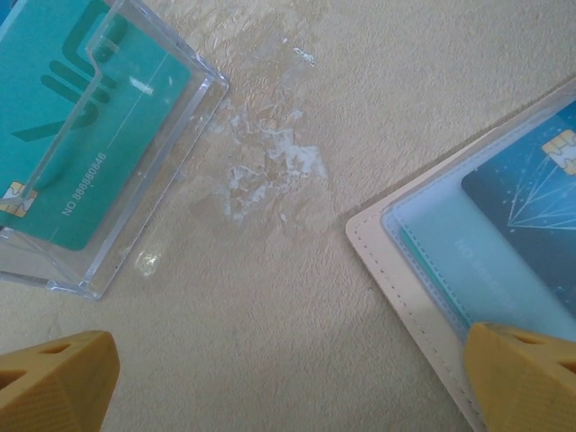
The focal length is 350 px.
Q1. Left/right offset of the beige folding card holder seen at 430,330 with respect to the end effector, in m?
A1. Centering the tool tip on the beige folding card holder seen at 430,330 calls for a sideways translation of 0.043 m to the right.

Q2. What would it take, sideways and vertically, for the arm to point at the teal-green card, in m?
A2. You point straight at the teal-green card after moving 0.082 m to the left and 0.064 m up.

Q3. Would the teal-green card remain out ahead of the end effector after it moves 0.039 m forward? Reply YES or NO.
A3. YES

